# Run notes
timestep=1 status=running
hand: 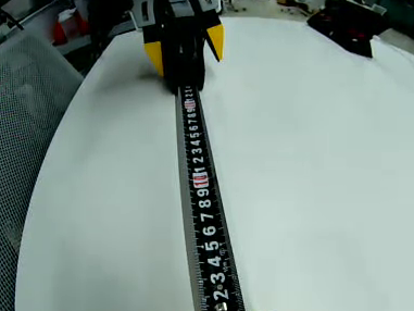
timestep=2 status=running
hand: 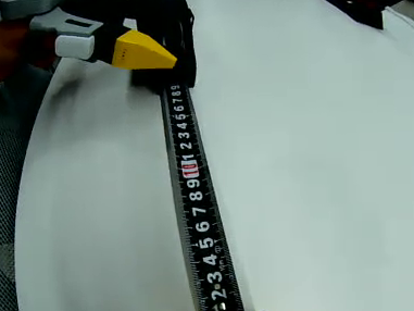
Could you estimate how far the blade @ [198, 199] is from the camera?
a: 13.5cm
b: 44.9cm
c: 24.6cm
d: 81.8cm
a: 13.5cm
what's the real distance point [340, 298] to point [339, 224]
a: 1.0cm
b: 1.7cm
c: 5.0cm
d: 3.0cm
c: 5.0cm
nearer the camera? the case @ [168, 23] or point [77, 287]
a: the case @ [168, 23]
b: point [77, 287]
b: point [77, 287]
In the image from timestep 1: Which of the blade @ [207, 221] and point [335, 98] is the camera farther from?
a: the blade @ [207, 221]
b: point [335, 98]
b: point [335, 98]
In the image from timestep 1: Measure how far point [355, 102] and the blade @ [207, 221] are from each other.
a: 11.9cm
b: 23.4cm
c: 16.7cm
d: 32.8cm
b: 23.4cm
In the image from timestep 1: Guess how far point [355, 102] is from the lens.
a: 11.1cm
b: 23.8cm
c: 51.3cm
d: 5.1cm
b: 23.8cm
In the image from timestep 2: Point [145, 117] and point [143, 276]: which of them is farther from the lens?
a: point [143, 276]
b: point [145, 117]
b: point [145, 117]
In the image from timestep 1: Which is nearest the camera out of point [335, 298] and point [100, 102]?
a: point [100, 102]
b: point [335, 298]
b: point [335, 298]
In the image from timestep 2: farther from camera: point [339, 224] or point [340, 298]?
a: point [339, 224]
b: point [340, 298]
a: point [339, 224]
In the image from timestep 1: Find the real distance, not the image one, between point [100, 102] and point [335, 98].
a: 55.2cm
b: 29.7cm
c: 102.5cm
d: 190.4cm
b: 29.7cm
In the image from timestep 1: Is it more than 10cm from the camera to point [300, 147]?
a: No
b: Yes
b: Yes
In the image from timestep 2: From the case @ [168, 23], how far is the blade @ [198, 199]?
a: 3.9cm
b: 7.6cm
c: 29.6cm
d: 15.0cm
d: 15.0cm
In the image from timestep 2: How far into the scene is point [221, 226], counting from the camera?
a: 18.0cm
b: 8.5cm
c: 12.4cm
c: 12.4cm
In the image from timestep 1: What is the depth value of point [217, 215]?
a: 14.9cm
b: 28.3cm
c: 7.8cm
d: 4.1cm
a: 14.9cm
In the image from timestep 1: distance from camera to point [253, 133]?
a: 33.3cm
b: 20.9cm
b: 20.9cm
